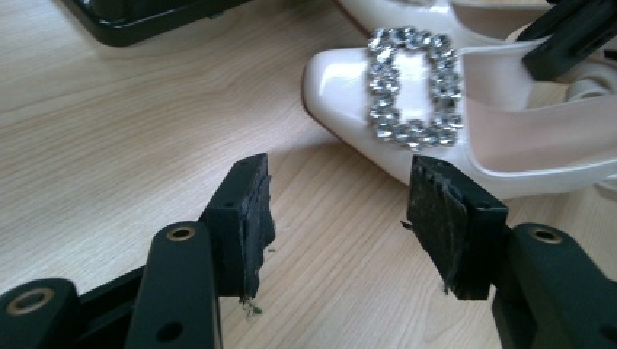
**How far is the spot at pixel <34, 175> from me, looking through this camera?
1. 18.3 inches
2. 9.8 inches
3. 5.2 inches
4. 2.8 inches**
3

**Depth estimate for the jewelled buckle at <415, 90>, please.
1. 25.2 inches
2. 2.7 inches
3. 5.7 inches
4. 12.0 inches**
3

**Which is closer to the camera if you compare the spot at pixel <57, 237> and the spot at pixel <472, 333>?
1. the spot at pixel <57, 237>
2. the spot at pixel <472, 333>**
1

